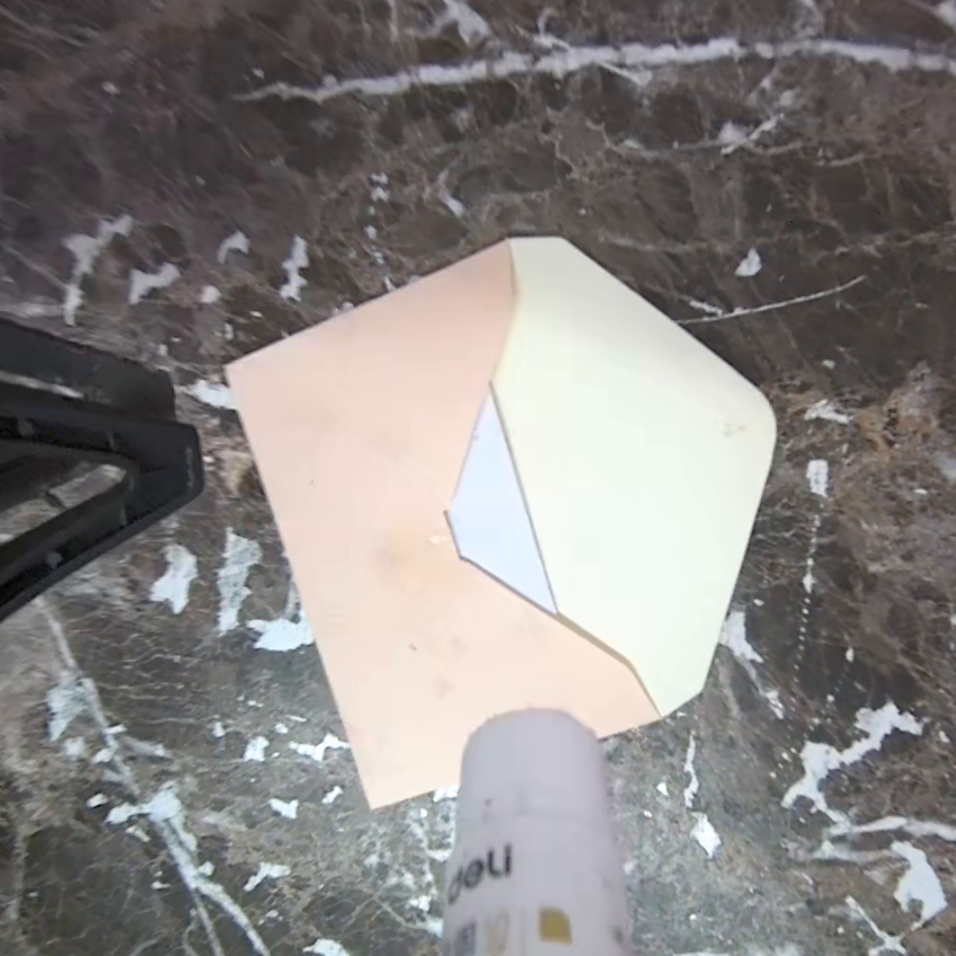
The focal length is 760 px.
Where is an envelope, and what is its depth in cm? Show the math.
Location: (515, 454)
Edges: (293, 576), (773, 417)
Size in pixels = √((773 − 293)² + (576 − 417)²) = 506 px
Actual size ≈ 17.4 cm
Distance from the camera = focal length × actual size / size in pixels = 760 × 17.4 / 506 = 26.1 cm
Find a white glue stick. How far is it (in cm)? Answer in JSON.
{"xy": [538, 948], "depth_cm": 8.6}
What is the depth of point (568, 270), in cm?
25.1
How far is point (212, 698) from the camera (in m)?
0.287
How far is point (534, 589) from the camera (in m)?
0.264
